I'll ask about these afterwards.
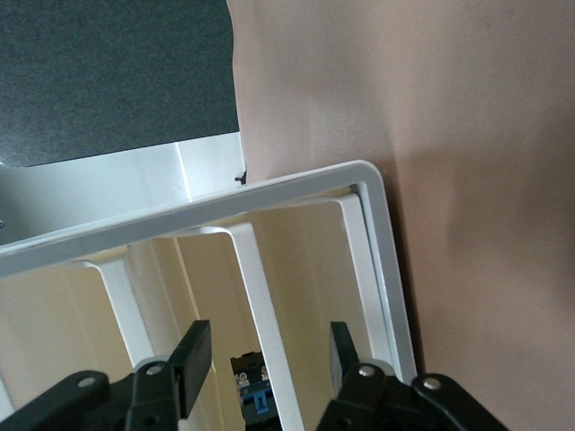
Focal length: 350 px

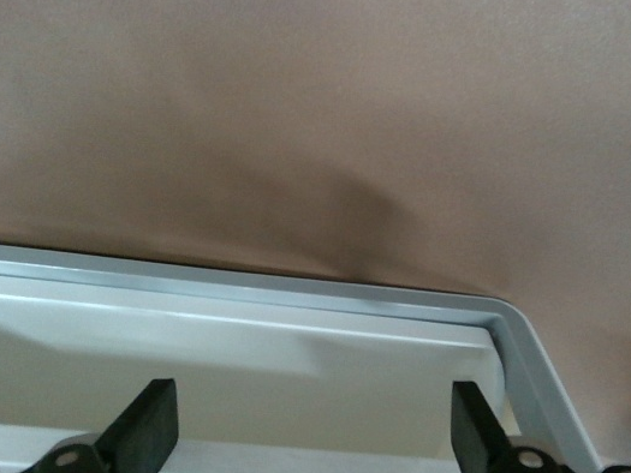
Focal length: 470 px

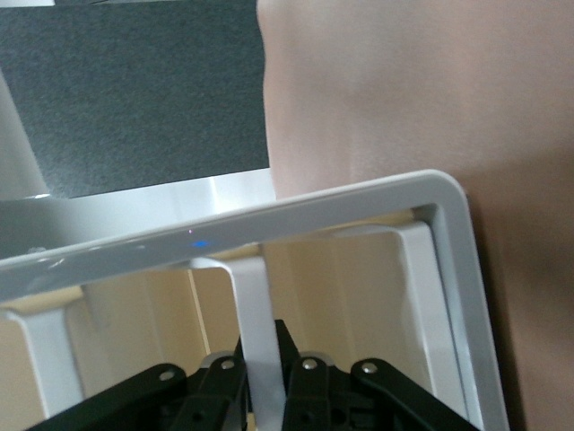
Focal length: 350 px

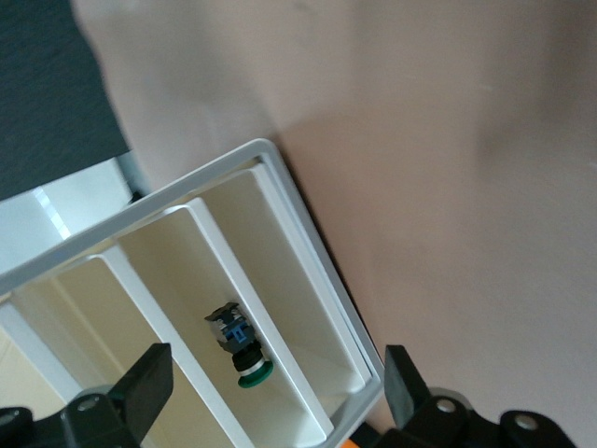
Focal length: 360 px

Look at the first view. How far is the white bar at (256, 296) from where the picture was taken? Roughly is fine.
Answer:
7 inches
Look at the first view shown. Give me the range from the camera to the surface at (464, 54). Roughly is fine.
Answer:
6 inches
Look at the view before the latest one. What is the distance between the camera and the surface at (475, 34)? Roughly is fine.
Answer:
5 inches
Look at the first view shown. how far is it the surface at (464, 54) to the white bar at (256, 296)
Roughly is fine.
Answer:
6 inches
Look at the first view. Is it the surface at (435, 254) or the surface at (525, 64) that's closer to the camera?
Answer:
the surface at (525, 64)
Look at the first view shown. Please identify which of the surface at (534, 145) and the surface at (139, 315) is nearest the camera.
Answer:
the surface at (534, 145)
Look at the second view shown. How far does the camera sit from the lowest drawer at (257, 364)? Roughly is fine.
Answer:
8 inches
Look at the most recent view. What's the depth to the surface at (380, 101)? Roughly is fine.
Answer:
9 inches
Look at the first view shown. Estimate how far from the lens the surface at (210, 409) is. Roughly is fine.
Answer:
11 inches
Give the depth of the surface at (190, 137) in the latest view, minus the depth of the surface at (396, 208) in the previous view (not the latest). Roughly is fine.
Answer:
13 inches
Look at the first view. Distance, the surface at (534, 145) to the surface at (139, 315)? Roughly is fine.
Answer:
7 inches
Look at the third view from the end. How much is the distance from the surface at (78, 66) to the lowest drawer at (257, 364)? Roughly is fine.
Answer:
5 inches
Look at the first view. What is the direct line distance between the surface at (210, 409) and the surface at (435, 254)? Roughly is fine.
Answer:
9 inches
